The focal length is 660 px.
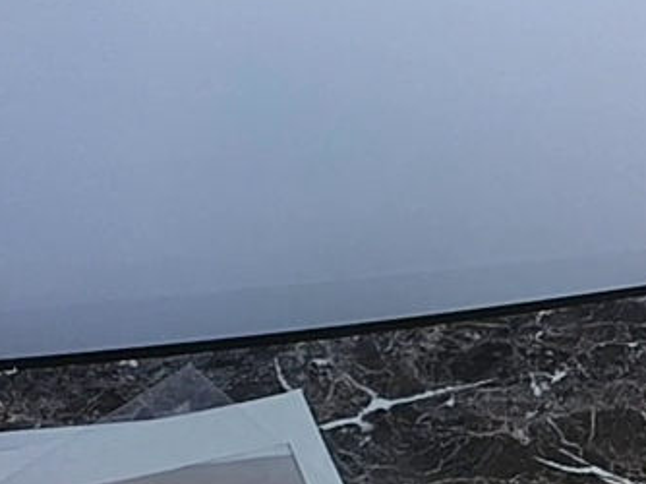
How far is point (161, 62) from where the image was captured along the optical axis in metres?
0.46

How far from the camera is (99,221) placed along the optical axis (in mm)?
520

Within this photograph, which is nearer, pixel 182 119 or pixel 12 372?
pixel 182 119

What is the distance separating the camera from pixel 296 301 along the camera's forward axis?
59.7 centimetres

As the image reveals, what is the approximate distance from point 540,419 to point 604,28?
33.2 cm

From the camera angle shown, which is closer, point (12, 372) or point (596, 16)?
point (596, 16)

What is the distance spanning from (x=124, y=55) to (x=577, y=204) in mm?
426

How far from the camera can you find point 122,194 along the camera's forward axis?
51.2cm

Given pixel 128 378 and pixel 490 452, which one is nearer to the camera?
pixel 490 452

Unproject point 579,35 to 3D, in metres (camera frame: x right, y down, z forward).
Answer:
(0.210, -0.174, 0.507)

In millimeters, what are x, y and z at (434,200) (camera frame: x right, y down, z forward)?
(96, -36, 569)

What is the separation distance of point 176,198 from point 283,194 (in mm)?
86

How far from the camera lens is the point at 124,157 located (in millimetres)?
496

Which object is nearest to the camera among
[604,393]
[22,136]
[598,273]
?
[22,136]

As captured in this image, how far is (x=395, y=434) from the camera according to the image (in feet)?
1.62

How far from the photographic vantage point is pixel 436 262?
0.61m

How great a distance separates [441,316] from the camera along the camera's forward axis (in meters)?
0.61

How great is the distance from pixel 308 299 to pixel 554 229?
0.24 metres

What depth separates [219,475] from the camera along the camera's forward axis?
456 millimetres

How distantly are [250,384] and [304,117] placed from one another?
21.9cm

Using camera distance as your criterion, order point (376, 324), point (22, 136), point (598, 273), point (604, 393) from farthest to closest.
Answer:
point (598, 273)
point (376, 324)
point (604, 393)
point (22, 136)

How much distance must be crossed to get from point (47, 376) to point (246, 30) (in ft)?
1.09

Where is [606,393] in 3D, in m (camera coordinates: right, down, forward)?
(0.241, 0.131, 0.523)
